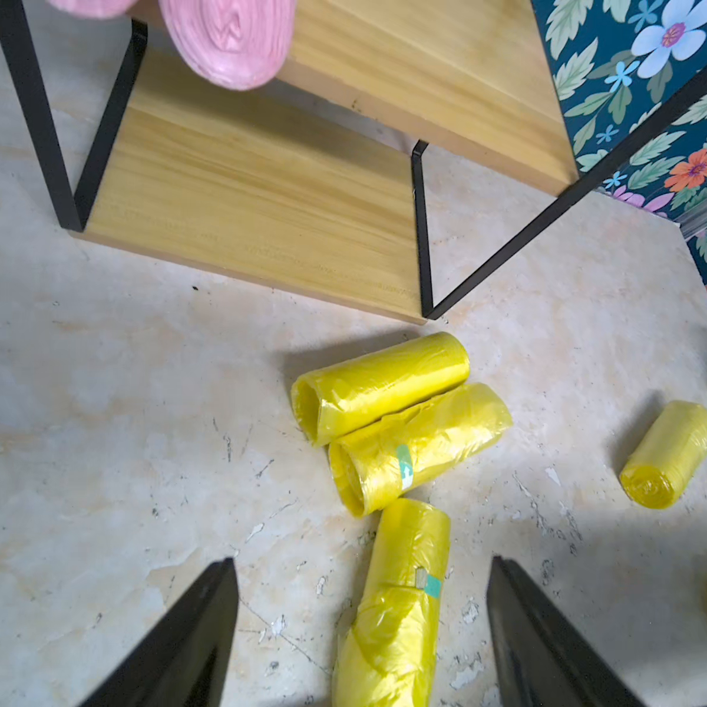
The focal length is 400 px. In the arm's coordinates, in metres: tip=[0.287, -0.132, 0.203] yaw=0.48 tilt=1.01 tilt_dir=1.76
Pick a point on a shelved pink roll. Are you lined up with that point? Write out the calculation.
Shelved pink roll: pixel (230, 35)
Spot straight below the gripper: (247, 577)
Error right in the picture ≈ -0.057 m
Error up in the picture ≈ 0.150 m
Picture right, in the arm's axes = (cos(yaw), sin(yaw)) = (cos(0.48), sin(0.48)) = (0.887, 0.462)
Picture up, in the arm's axes = (-sin(yaw), cos(yaw)) = (-0.462, 0.887)
Move = error right · picture right + error up · picture up = -0.057 · (0.887, 0.462) + 0.150 · (-0.462, 0.887) = (-0.120, 0.107) m
Goal = tip + move = (0.287, -0.132) + (-0.120, 0.107) = (0.167, -0.025) m
Distance to move = √((-0.120)² + 0.107²) = 0.161 m
Lined up (within 0.02 m)? 0.161 ≥ 0.02, so no
